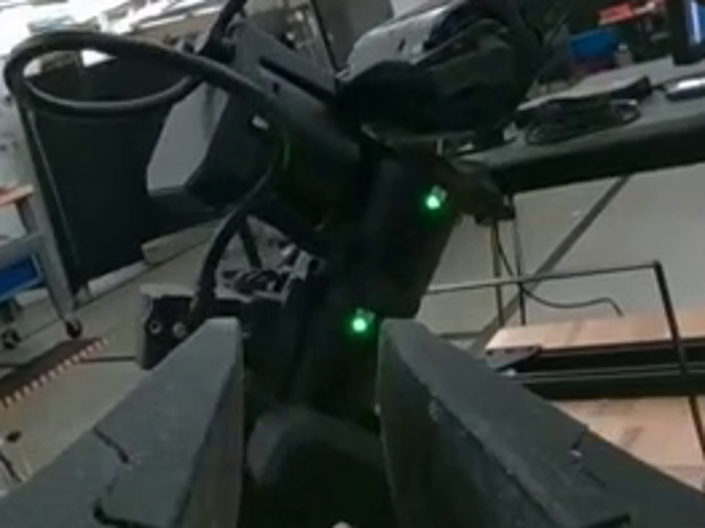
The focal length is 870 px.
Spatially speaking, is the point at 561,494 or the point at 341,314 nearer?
the point at 561,494

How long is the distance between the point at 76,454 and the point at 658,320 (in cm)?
84.2

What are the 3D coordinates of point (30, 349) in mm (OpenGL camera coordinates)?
(-1763, -473, -4597)

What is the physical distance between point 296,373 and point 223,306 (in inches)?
1.57

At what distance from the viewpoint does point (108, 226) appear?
17.694 feet

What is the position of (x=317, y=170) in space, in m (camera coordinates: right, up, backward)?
(-0.015, 0.037, -0.341)

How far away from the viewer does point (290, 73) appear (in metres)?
0.36

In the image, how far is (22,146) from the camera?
5.02m

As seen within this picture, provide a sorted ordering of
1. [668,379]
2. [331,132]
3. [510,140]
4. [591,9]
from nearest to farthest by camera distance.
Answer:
1. [331,132]
2. [591,9]
3. [668,379]
4. [510,140]

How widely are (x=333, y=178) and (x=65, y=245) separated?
5.21 m

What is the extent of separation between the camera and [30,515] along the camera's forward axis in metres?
0.06

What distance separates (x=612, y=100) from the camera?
1207 millimetres

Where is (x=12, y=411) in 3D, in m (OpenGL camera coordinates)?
(-1.527, -0.664, -3.763)

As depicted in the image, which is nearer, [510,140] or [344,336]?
[344,336]

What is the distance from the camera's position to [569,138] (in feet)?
3.79

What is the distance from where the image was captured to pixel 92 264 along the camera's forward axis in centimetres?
536.1

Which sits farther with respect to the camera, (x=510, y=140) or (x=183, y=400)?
(x=510, y=140)

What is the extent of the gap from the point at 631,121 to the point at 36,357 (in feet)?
12.88

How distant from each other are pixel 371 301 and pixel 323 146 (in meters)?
0.07

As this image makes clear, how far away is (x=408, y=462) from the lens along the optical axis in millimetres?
95

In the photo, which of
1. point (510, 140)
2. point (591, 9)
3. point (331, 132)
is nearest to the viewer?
point (331, 132)

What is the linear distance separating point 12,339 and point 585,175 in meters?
4.35

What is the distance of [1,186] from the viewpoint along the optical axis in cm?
466.8
